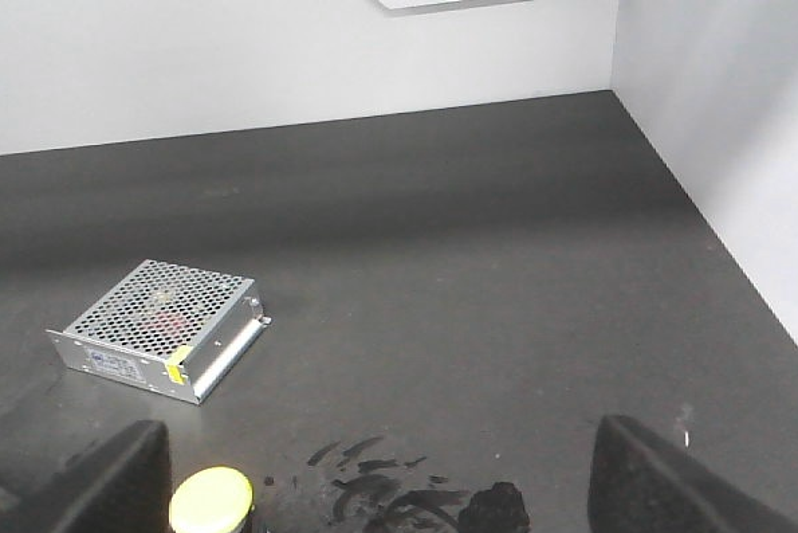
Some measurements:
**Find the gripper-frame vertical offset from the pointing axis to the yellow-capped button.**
down: 0.129 metres

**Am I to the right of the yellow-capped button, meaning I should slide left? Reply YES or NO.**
YES

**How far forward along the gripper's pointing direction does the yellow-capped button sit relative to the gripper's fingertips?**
approx. 0.157 metres

